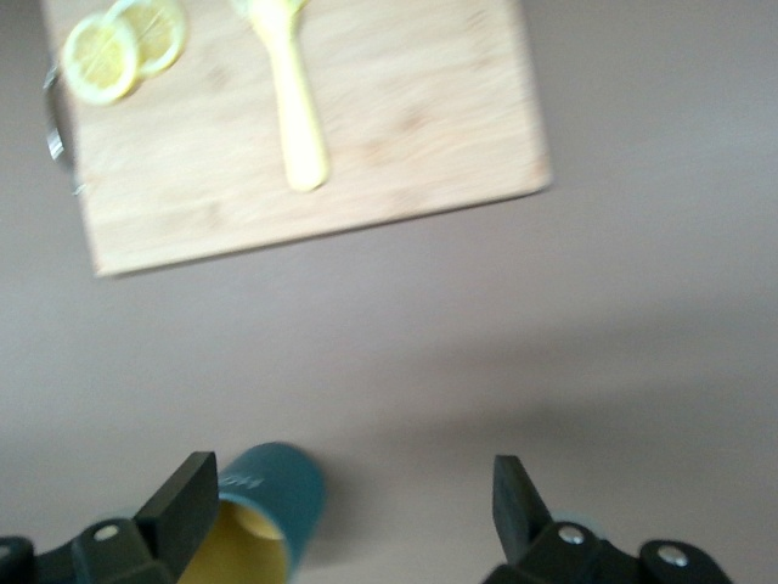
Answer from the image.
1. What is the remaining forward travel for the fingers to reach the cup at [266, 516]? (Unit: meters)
Approx. 0.093 meters.
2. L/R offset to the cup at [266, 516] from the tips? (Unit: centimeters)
5.9 centimeters to the left.
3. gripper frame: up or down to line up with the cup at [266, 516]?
Down.
